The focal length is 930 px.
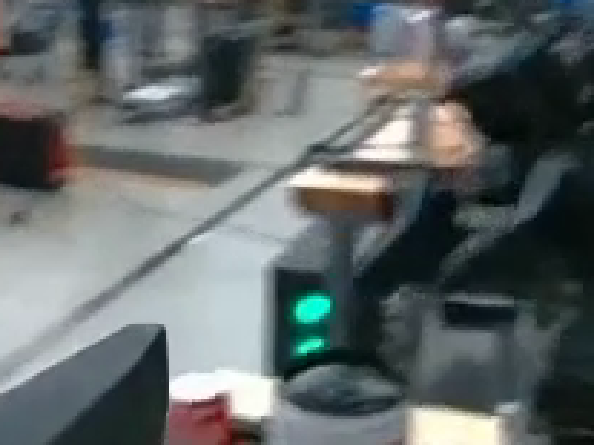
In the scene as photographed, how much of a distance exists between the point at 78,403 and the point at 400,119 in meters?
2.276

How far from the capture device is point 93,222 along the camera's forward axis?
429.4cm

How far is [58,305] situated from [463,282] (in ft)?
10.149

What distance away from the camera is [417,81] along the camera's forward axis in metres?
2.212

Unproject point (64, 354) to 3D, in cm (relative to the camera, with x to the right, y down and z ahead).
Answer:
(-72.9, 41.6, 300.0)

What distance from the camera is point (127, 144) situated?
539.2cm

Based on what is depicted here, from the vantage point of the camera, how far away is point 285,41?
5.660 meters

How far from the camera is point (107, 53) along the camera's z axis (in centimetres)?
572.3

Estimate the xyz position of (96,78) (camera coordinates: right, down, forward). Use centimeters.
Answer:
(-122.1, -88.2, 578.1)

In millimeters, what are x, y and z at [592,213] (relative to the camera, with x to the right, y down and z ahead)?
(130, -4, 402)

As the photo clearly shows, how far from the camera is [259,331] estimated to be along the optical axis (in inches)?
124.33

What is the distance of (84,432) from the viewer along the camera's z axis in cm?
8.4

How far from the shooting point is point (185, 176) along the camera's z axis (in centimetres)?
494.5

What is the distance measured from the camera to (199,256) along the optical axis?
3803 mm

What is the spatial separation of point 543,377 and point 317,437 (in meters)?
0.409

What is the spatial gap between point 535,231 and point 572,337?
34.9cm
